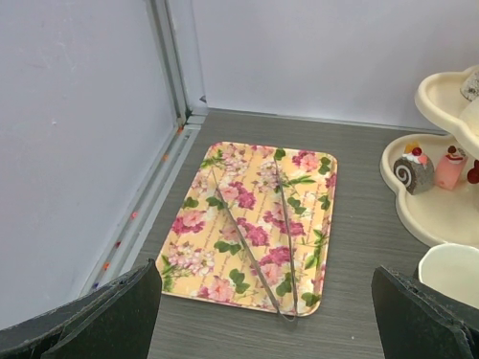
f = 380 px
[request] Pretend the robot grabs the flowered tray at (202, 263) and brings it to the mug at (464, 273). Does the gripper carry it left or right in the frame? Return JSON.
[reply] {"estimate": "right"}
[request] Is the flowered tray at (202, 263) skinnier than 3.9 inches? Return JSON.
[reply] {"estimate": false}
